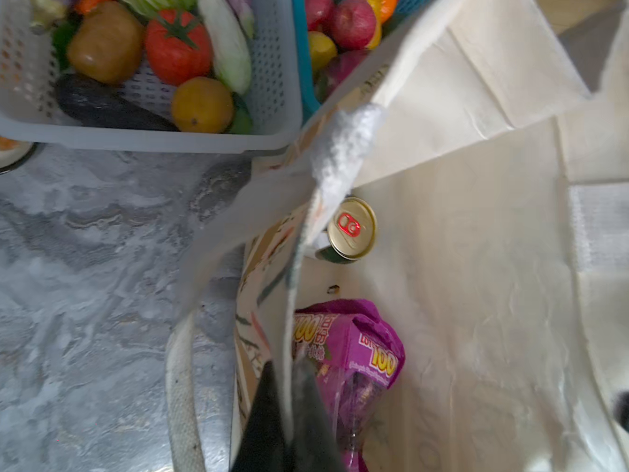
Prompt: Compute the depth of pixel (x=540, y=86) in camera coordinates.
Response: 11.6 cm

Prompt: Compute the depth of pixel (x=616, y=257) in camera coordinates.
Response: 18.5 cm

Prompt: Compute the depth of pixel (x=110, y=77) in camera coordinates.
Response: 29.8 cm

